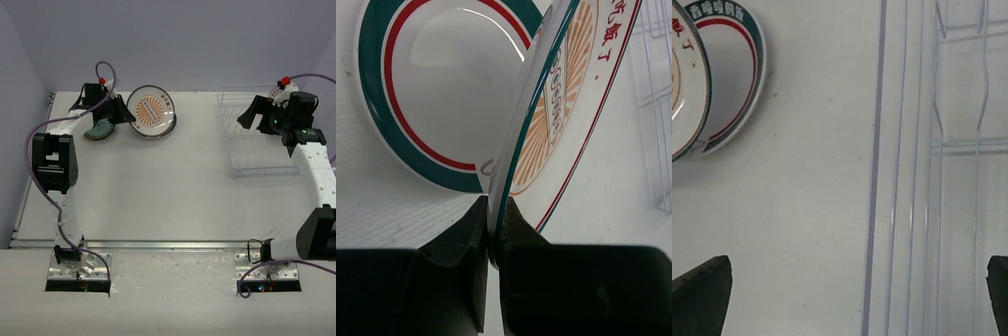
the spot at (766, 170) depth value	0.469 m
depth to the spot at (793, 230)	0.437 m
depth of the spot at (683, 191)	0.514 m
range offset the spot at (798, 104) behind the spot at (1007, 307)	0.345 m
